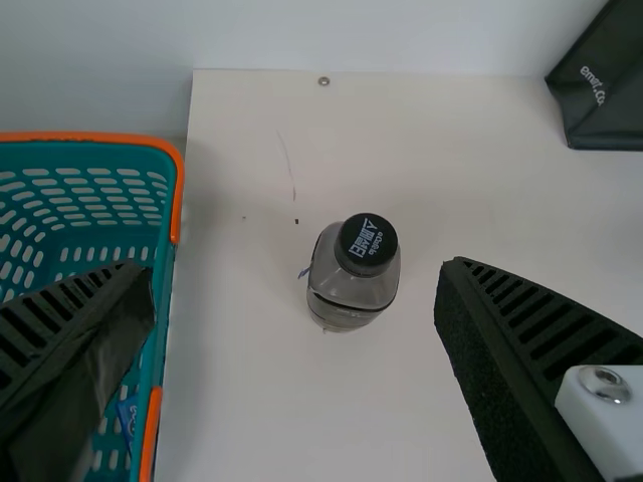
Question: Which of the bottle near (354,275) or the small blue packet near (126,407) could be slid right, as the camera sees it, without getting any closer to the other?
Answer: the bottle

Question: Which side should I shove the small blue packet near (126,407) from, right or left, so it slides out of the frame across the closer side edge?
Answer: right

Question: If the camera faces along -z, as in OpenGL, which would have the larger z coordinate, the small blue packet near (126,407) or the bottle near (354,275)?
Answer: the bottle

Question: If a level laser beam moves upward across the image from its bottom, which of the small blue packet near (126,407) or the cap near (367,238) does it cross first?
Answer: the small blue packet

